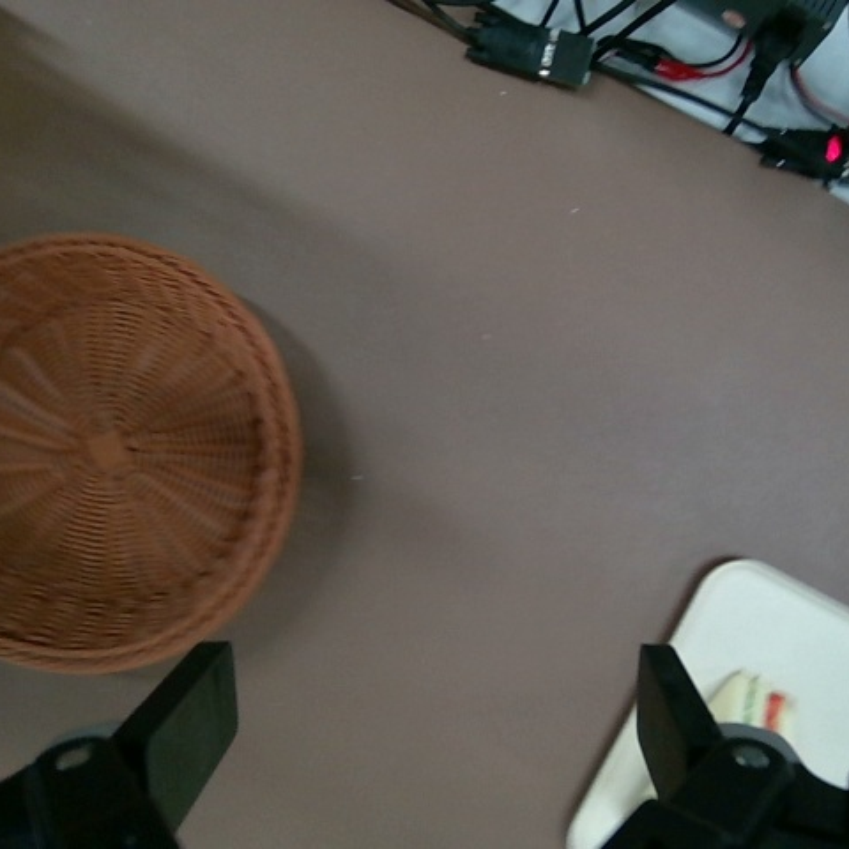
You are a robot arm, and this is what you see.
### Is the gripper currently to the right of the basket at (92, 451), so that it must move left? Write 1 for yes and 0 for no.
1

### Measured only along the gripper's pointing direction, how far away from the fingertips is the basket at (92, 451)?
roughly 13.0 in

